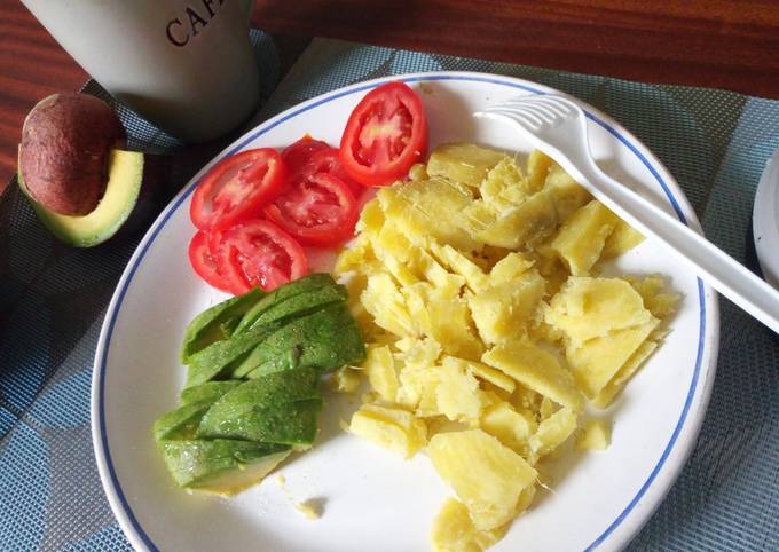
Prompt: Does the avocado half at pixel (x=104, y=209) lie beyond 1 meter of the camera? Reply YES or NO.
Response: NO

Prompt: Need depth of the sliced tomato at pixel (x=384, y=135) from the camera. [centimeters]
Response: Depth: 49.5 centimeters.

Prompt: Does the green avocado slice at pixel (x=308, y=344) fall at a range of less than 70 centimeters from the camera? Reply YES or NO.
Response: YES

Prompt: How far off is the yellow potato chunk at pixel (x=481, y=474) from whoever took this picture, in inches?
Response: Roughly 15.8 inches.

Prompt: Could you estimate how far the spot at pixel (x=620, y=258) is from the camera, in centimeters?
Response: About 44.2 centimeters.

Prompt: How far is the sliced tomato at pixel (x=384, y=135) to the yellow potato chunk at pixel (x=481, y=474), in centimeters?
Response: Just about 16.8 centimeters.

